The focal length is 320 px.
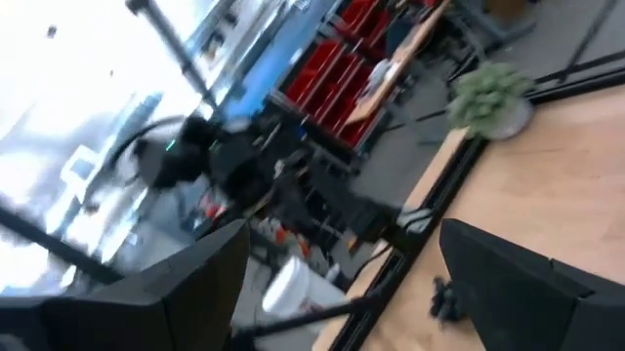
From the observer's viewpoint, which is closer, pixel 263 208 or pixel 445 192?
pixel 263 208

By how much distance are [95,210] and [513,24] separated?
5.153m

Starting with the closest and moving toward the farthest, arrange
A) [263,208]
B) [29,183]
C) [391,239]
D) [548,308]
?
[548,308] < [263,208] < [391,239] < [29,183]

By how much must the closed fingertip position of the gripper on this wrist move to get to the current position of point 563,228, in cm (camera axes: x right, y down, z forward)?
(32.0, 4.9, 30.3)

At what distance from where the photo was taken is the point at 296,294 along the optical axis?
7.301 feet

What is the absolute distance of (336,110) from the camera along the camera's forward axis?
433.6 cm

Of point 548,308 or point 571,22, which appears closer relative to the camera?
point 548,308

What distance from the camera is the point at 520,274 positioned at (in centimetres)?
7.0

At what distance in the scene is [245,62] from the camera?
14.701 feet

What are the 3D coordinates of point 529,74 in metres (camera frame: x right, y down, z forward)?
(1.542, -0.734, 2.230)

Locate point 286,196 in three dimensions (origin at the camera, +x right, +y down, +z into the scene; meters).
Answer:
(-0.035, 0.025, 0.410)

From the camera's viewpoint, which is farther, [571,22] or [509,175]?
[571,22]

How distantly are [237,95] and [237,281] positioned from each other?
15.336 feet

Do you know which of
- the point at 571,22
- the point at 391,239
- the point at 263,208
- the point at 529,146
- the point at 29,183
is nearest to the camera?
the point at 263,208

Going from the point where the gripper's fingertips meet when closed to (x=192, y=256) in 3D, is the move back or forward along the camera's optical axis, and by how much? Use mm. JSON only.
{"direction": "back", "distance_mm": 34}

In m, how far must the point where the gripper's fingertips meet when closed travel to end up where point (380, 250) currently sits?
0.706

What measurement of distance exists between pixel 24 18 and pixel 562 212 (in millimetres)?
3184

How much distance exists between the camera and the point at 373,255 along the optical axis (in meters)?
0.780

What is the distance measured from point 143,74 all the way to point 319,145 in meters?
2.287

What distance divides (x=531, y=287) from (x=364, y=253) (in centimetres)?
282.5

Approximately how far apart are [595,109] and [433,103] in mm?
3214

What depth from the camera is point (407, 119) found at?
2.918m

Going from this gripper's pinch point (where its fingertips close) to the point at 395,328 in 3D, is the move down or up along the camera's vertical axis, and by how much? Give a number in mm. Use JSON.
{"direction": "down", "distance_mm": 262}

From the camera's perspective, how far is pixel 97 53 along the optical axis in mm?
2881

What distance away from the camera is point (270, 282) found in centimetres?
259.9

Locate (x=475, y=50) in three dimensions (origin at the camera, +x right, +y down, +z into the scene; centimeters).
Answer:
(153.1, -120.7, 297.0)

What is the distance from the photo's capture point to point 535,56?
2314mm
